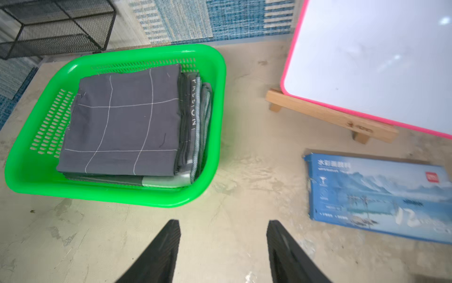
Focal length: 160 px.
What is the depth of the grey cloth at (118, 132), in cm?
30.7
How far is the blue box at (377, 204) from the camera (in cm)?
22.8
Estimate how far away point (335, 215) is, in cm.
23.7
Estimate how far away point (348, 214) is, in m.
0.234
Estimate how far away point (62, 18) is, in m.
0.449
